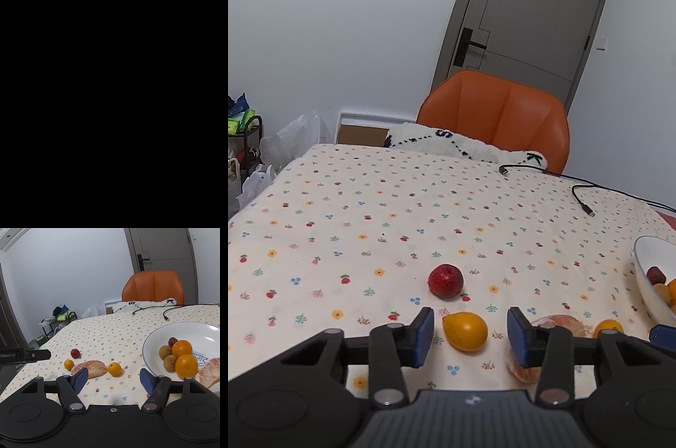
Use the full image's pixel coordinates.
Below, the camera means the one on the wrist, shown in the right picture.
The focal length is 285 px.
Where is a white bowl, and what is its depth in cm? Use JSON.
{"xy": [661, 254], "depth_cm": 32.3}
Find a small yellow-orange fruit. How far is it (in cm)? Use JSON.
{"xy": [465, 330], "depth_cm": 16.7}
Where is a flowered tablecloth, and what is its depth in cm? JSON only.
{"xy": [360, 228], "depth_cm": 24.6}
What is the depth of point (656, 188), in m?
1.052
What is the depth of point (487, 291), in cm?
22.4
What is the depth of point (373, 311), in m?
0.178
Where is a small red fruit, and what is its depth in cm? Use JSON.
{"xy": [446, 280], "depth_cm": 19.9}
